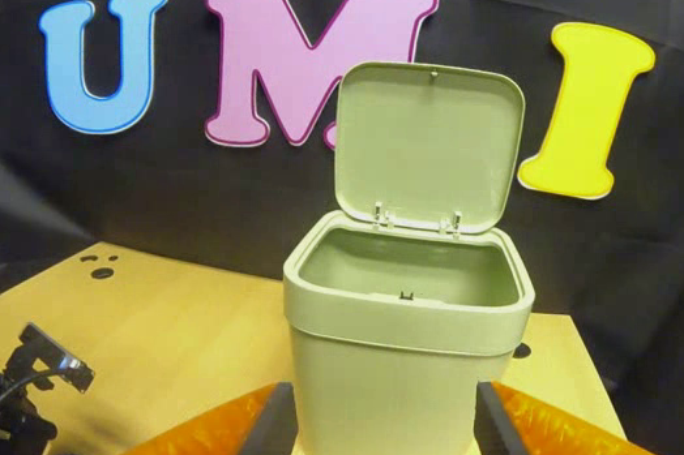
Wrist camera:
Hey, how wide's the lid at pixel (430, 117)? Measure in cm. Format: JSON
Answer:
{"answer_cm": 19.5}
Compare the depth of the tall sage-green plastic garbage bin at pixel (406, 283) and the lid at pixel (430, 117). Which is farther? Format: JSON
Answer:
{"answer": "tall sage-green plastic garbage bin"}
